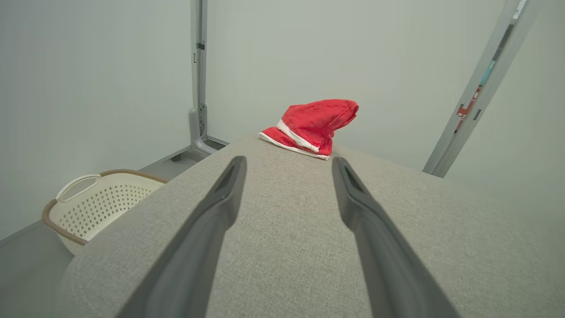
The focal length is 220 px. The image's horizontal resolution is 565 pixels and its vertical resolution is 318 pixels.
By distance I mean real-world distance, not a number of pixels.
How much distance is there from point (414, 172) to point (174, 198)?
47.3 cm

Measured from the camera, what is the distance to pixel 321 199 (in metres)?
0.330

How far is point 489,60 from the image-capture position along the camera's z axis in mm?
587

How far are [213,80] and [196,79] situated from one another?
0.294ft

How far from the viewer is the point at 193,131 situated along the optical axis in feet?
3.095

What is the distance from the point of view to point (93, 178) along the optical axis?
23.21 inches

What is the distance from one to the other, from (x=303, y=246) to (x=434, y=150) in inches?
27.36

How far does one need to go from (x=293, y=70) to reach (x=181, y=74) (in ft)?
1.386

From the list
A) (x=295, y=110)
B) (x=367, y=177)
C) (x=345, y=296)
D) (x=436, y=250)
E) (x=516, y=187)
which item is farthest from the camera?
(x=516, y=187)

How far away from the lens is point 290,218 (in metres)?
0.291

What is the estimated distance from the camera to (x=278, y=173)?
377 mm

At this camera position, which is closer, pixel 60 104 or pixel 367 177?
pixel 367 177

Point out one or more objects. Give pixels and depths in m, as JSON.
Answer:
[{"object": "garment", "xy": [311, 126], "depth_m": 0.444}, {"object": "basket", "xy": [94, 201], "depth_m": 0.601}]

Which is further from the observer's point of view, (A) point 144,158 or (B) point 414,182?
(A) point 144,158

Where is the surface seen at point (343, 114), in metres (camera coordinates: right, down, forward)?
(0.119, -0.073, 0.419)

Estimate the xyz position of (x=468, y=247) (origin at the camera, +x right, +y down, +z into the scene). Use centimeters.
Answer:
(25.5, 13.2, 28.3)

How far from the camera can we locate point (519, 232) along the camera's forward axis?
12.94 inches

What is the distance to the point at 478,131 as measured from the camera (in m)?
0.660
